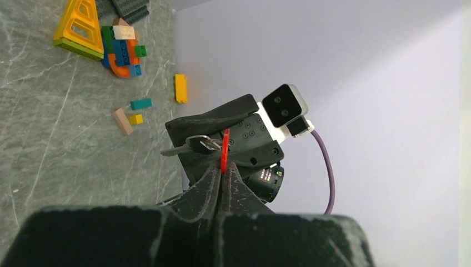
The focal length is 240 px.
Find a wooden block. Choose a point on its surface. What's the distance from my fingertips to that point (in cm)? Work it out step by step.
Where the fingertips would meet: at (225, 163), depth ≈ 14.9 cm
Wooden block: at (120, 116), depth ≈ 63.8 cm
Ahead = object depth − fingertip depth = 63.8 − 14.9 = 48.9 cm
Right of the fingertips ≈ -30.0 cm
Down from the fingertips ≈ -6.7 cm
Straight-line distance = √(ahead² + right² + down²) = √(48.9² + (-30.0)² + (-6.7)²) = 57.8 cm
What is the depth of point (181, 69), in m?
0.939
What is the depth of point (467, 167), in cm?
65.9
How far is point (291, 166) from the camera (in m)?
0.797
